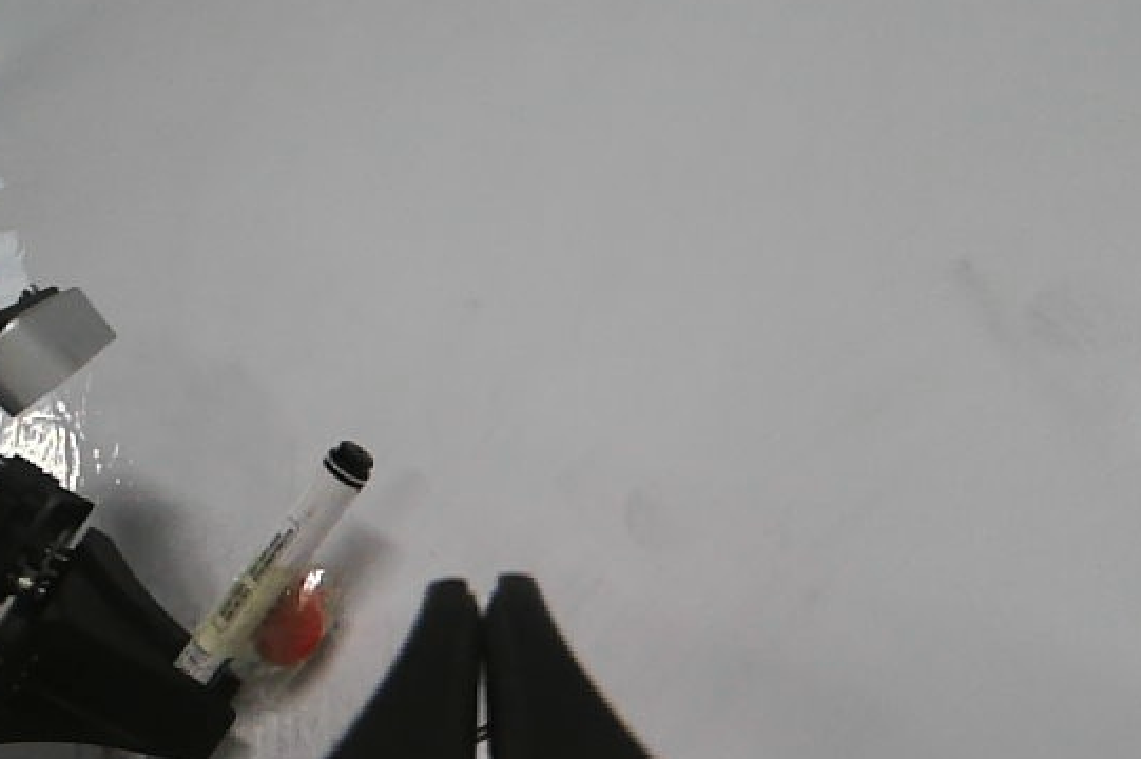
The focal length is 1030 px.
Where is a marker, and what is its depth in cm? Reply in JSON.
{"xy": [226, 635], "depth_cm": 33.0}
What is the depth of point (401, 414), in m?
0.379
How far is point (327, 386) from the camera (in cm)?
40.6
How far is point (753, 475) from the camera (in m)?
0.297
